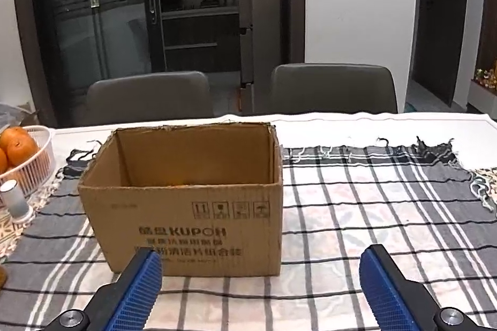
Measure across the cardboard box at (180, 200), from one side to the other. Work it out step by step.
Physical size ≈ 20.2 cm
Edges: (180, 126), (180, 275)
Size in pixels = 275 - 126 = 149 px
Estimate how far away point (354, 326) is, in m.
0.337
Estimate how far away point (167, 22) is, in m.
3.245
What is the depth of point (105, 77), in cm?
168.3
